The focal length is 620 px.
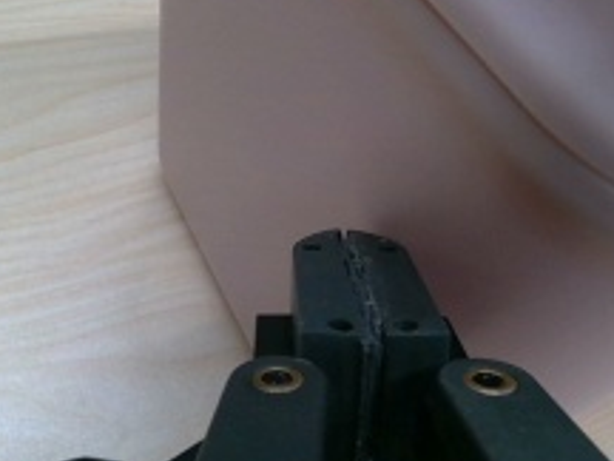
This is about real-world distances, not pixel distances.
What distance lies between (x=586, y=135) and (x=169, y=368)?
13.8 centimetres

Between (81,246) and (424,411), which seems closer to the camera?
(424,411)

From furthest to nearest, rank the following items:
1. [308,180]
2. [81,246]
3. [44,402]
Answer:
[81,246] → [44,402] → [308,180]

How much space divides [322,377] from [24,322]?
13.1cm

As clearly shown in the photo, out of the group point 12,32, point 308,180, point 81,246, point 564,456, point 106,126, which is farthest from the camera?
point 12,32

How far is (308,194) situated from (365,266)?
2.9 centimetres

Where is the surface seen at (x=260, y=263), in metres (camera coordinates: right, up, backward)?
(-0.013, -0.009, -0.165)

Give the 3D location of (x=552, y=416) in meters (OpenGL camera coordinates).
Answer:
(0.027, -0.020, -0.067)

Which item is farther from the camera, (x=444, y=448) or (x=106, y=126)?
(x=106, y=126)

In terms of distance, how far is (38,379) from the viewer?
0.166 meters

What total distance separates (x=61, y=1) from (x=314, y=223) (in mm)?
207

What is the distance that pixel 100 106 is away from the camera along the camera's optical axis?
0.773 ft

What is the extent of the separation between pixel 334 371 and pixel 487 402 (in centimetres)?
2.0

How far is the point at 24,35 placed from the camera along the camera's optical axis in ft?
0.828

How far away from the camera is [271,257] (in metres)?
0.157

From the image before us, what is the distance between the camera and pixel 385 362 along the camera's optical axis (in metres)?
0.080

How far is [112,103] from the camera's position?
9.38 inches

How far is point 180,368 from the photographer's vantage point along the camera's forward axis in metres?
0.176

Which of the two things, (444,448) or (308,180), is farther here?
(308,180)

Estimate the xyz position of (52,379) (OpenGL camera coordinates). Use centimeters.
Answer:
(-7.0, -4.1, -16.6)

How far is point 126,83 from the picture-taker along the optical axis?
9.72 inches

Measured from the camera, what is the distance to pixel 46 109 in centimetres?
22.9

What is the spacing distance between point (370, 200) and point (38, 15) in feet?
0.727
